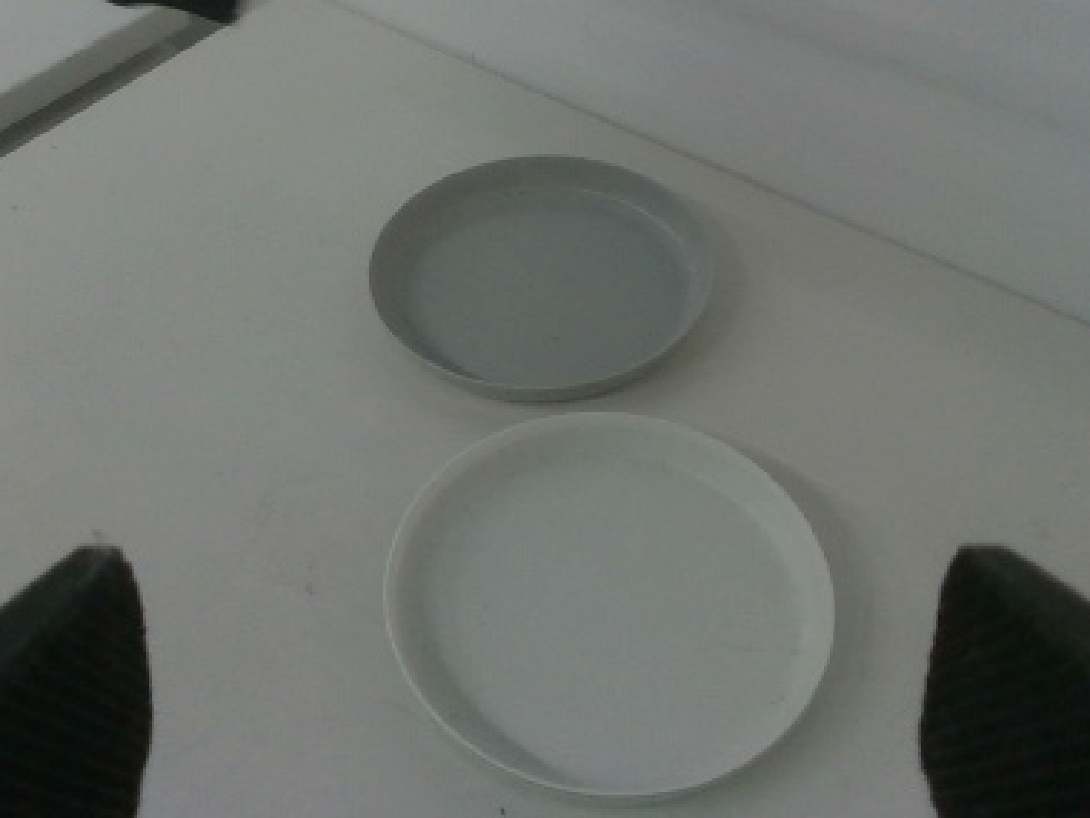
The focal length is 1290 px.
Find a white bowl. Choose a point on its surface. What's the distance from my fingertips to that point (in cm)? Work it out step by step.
Where the fingertips would meet: pixel (530, 658), depth ≈ 11.9 cm
White bowl: pixel (610, 604), depth ≈ 55.4 cm
Ahead = object depth − fingertip depth = 55.4 − 11.9 = 43.5 cm
Right of the fingertips ≈ 6.1 cm
Down from the fingertips ≈ 9.4 cm
Straight-line distance = √(ahead² + right² + down²) = √(43.5² + 6.1² + 9.4²) = 44.9 cm
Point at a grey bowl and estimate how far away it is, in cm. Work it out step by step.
Location: (542, 276)
Edges: (370, 278), (713, 278)
Apparent size = 713 − 370 = 343 px
Physical size ≈ 18.6 cm
Depth = focal length × physical size / apparent size = 1290 × 18.6 / 343 = 70.0 cm
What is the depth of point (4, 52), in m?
0.901
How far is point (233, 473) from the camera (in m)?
0.620
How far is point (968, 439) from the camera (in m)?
0.621
